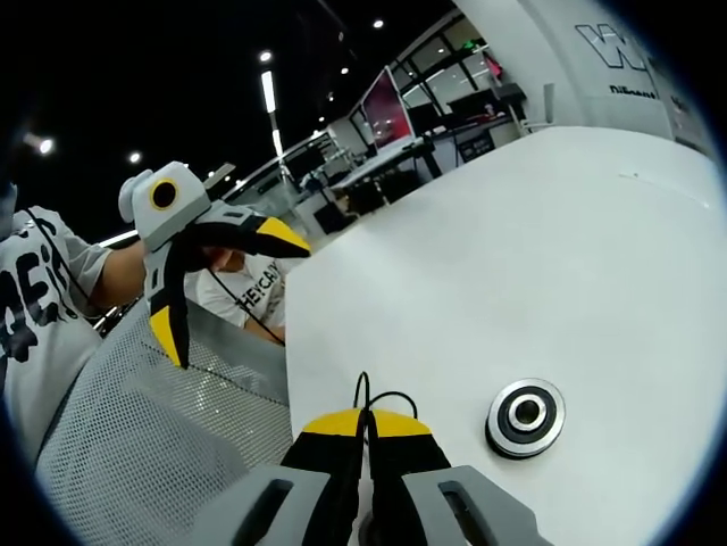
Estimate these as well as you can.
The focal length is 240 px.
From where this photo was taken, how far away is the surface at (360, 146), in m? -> Roughly 4.324 meters.
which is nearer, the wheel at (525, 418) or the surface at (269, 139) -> The wheel at (525, 418) sits closer.
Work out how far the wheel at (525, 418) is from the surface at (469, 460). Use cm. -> The distance is about 3.9 centimeters.
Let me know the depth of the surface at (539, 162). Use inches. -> About 13.7 inches.
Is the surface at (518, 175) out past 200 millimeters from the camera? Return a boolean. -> true
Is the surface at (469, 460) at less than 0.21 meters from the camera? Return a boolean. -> true
